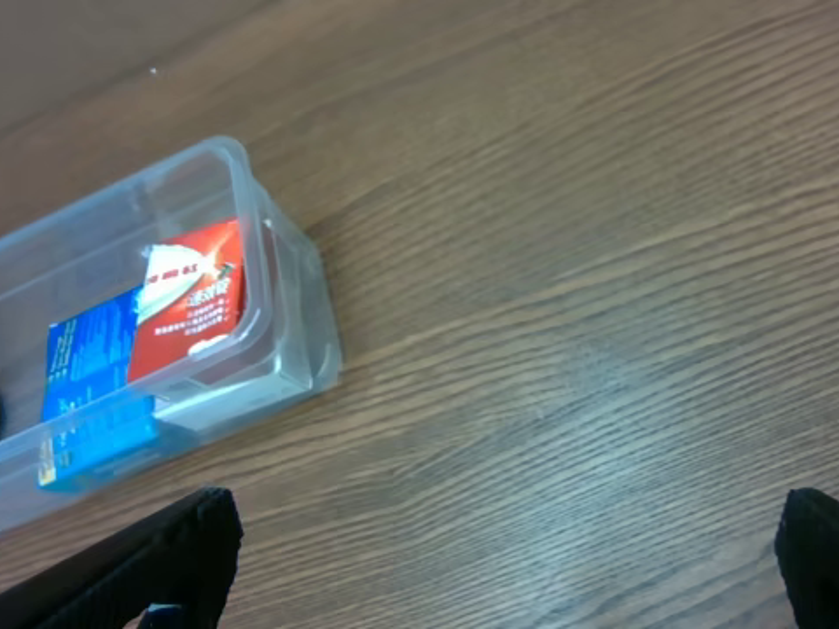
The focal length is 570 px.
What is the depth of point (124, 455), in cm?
32.8
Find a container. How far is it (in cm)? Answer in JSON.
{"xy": [69, 262], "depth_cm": 34.7}
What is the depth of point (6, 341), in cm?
39.1
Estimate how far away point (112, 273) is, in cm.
36.8
